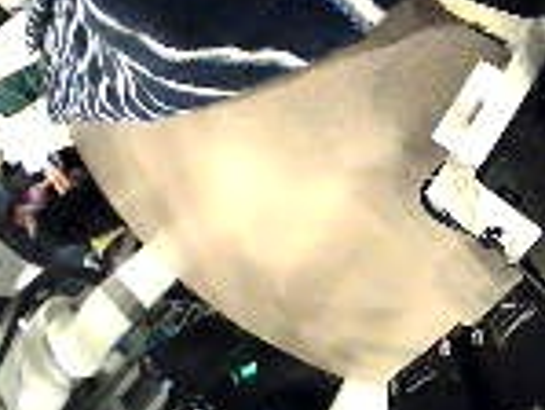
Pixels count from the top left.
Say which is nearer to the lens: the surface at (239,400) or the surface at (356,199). the surface at (356,199)
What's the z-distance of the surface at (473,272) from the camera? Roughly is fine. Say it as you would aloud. eight centimetres
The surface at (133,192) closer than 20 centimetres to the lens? no
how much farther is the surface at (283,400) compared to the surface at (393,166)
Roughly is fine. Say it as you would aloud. thirty-six centimetres
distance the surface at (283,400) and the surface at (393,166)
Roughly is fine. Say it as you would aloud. fifty-one centimetres
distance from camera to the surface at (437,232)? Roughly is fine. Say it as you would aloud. eight centimetres
